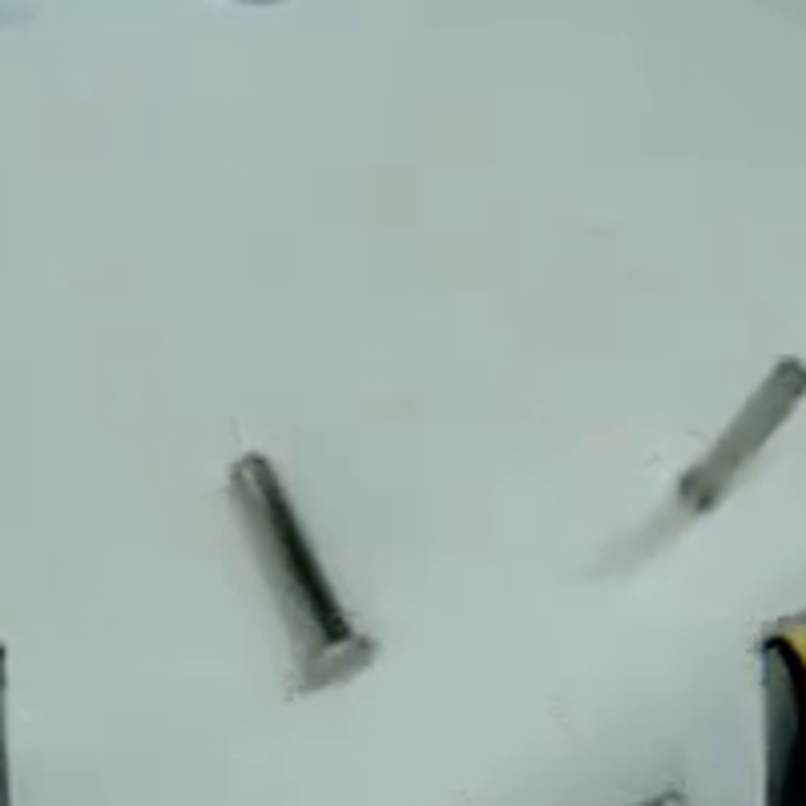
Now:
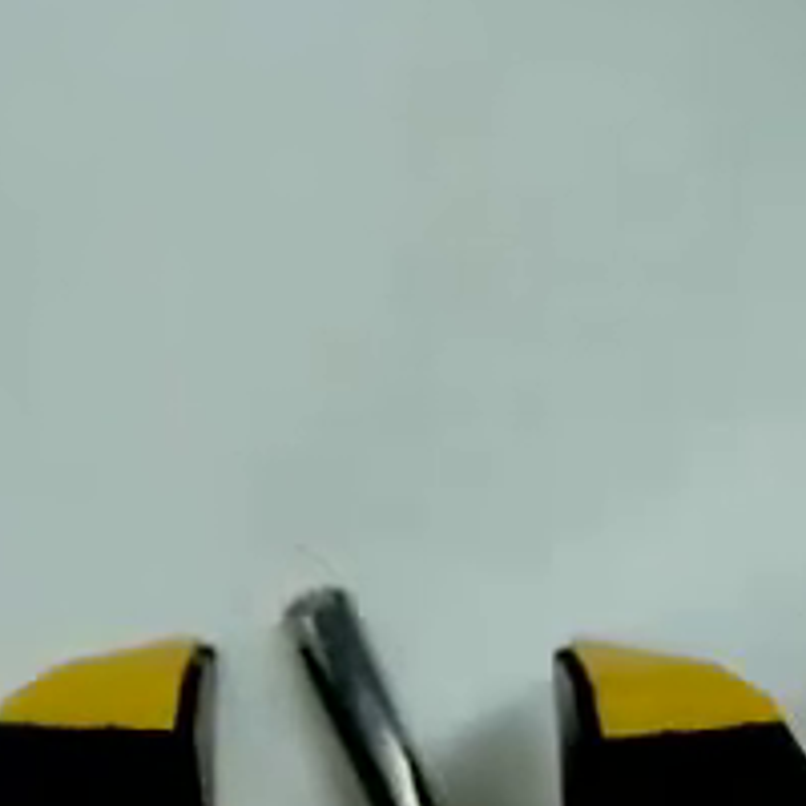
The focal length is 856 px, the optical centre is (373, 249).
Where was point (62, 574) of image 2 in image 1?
[93, 463]
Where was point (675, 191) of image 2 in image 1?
[524, 200]
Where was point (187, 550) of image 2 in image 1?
[171, 445]
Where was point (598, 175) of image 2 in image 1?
[462, 191]
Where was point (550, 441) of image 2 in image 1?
[412, 376]
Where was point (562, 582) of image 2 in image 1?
[418, 465]
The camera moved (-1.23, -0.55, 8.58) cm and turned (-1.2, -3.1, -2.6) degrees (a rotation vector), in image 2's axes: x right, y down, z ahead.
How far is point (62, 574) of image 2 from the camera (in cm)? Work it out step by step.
Match in image 1: (93, 463)
Lens distortion: too large to triangulate
Depth ≈ 12.7 cm
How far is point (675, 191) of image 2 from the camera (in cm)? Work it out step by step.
Match in image 1: (524, 200)
Lens distortion: too large to triangulate
Depth ≈ 25.1 cm
